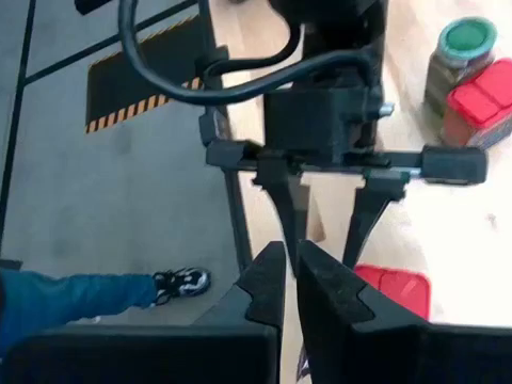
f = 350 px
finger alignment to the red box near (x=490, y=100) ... right 19.8 centimetres; up 2.7 centimetres
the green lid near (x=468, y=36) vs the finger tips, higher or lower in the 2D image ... higher
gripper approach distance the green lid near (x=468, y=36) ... 23.8 centimetres
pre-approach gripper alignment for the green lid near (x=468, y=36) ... right 17.8 centimetres; up 8.0 centimetres
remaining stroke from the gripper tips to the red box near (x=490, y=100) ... 22.0 centimetres
